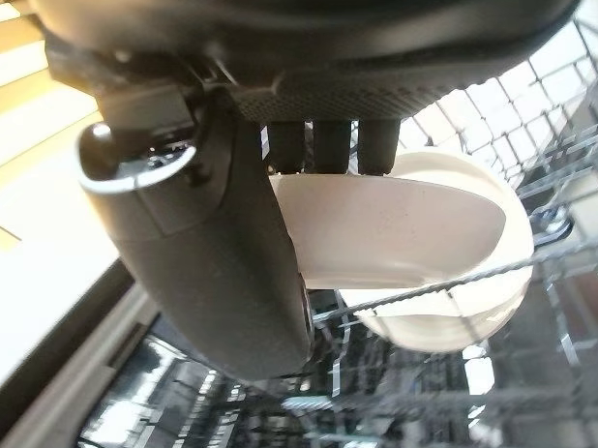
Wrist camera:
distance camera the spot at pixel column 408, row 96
Around 2.6 in.
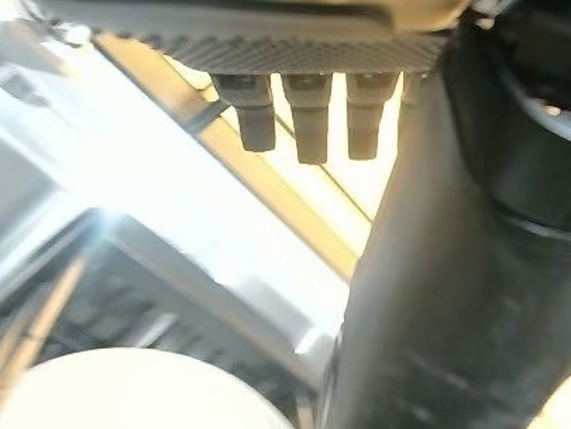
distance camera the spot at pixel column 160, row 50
Around 2.9 in.
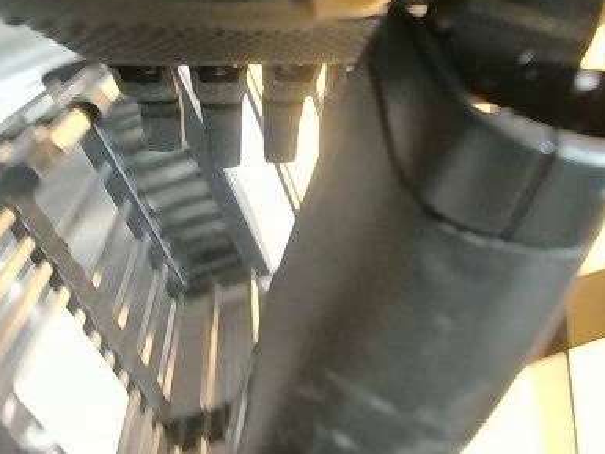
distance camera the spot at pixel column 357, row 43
Around 3.0 in.
